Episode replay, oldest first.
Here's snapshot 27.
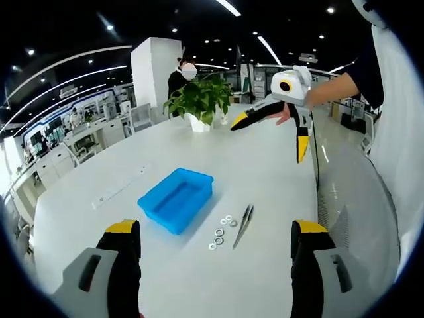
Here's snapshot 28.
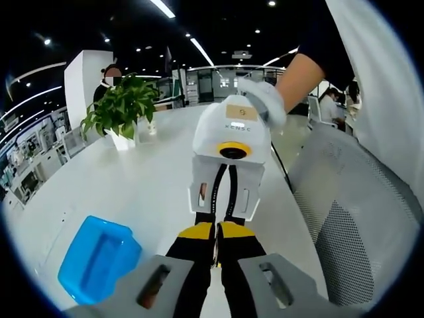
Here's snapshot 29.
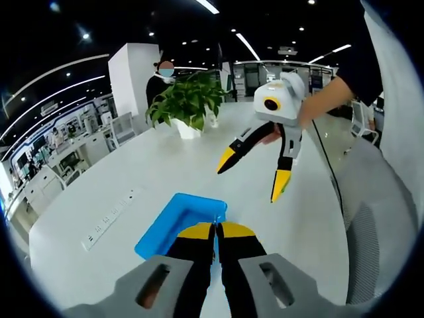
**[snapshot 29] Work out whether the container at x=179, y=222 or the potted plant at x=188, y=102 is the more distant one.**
Farther: the potted plant

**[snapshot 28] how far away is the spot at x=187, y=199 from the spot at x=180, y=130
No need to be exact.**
Best guess: 534 millimetres.

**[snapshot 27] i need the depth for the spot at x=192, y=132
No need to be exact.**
847 millimetres or so.

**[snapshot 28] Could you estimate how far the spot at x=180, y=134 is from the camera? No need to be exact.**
It's 677 millimetres away.

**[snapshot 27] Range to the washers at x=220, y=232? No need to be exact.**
265 millimetres from the camera.

